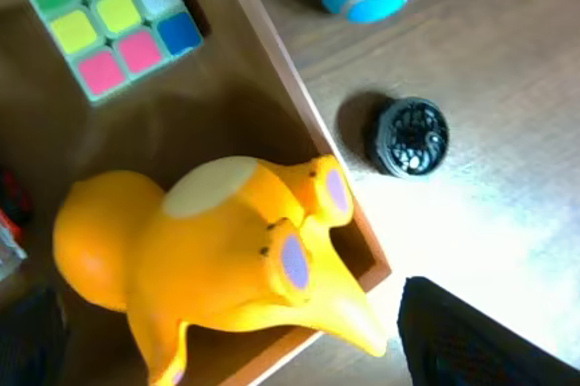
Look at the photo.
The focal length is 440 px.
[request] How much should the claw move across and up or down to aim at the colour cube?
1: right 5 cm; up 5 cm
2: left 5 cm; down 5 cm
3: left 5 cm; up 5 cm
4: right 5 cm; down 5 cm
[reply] 3
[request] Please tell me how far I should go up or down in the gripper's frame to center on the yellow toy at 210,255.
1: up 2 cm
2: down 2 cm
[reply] 2
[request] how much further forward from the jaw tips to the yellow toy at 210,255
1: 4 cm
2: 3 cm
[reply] 1
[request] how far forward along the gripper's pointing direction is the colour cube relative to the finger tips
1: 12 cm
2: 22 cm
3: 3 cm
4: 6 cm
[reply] 1
